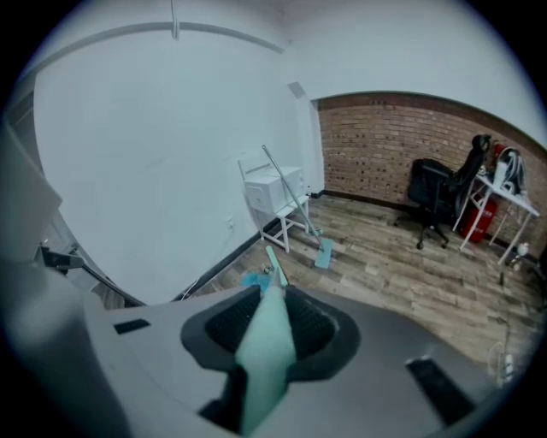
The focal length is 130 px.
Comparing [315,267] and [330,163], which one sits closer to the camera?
[315,267]

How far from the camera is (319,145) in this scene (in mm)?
1653

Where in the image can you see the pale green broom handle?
[266,337]

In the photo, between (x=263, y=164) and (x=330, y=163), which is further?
(x=330, y=163)

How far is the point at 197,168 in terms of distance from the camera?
802 mm

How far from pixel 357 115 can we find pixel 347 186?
3.243 ft

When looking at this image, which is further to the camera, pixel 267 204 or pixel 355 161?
pixel 355 161

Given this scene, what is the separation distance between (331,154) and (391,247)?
1.432 meters

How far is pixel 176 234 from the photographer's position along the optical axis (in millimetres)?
807

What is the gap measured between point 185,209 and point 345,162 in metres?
1.959

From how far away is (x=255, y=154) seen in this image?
1135 mm

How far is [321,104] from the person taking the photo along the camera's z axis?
1.336 meters

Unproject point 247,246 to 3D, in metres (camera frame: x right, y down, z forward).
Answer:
(-0.295, 0.286, 1.357)

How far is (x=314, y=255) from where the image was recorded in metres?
1.134

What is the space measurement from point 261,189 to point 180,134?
0.686 meters

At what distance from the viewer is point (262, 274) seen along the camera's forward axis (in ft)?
3.507

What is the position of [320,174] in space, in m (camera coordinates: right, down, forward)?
(0.698, -0.700, 1.866)

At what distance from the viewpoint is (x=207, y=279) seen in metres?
1.068
